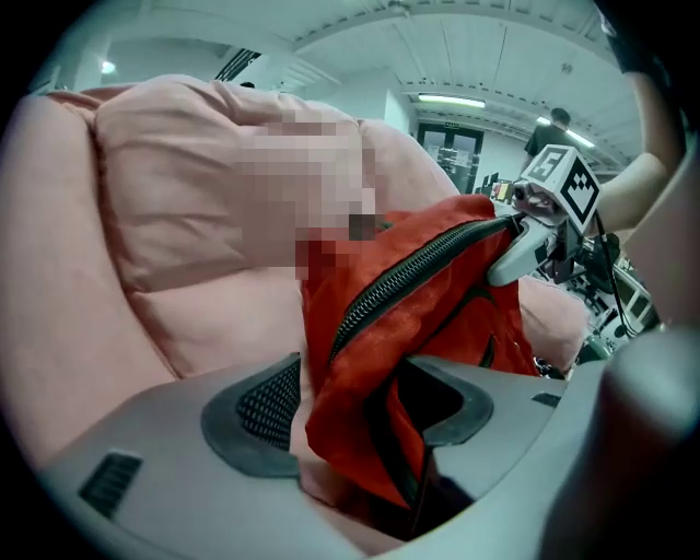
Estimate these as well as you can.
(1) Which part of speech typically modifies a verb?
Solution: An adverb.
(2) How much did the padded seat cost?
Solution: The photo cannot show that.
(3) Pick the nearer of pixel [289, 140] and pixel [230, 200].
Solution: It's pixel [230, 200].
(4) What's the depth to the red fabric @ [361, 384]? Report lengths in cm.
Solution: That's 7.5 cm.
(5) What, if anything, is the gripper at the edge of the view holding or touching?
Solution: It appears to be touching a red fabric item with a dark zipper.
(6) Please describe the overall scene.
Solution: The wide-angle view shows a light pink padded seat in an indoor room, with a red zippered item in front of it and grey gripper parts in the foreground. A white device bearing black-and-white square markers is at the right, close to a person's arm. Another person in dark clothing stands in the background beneath a white ceiling with bright lights.
